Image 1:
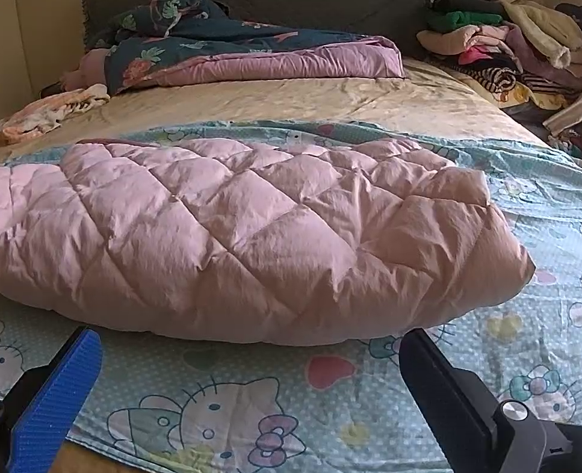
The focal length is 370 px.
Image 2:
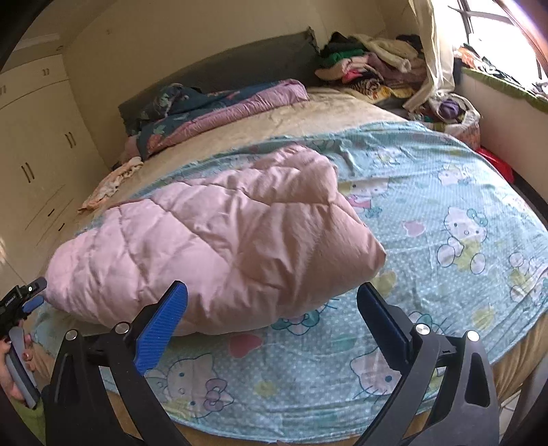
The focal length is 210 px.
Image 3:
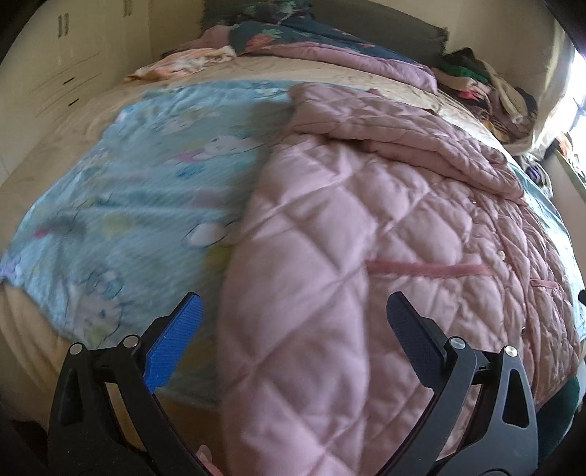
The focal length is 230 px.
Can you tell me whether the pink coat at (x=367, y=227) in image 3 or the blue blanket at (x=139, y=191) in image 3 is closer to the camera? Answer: the pink coat
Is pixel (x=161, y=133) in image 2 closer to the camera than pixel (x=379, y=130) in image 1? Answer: no
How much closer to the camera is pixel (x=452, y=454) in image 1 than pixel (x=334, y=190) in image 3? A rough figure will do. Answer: 110 mm
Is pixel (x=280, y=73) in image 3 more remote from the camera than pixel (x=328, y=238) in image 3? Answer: yes
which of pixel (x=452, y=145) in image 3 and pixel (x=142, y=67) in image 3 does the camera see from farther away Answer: pixel (x=142, y=67) in image 3
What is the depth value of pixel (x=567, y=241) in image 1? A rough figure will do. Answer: 383 mm
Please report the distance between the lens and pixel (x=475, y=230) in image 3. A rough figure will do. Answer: 190 mm
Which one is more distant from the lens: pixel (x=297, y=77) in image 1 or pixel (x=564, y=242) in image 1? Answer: pixel (x=297, y=77) in image 1
